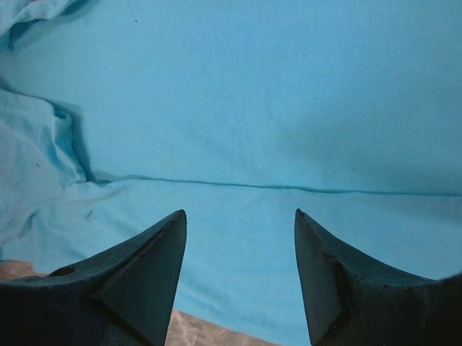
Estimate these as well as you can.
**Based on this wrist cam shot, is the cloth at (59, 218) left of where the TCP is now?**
Yep

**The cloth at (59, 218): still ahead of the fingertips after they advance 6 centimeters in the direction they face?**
Yep

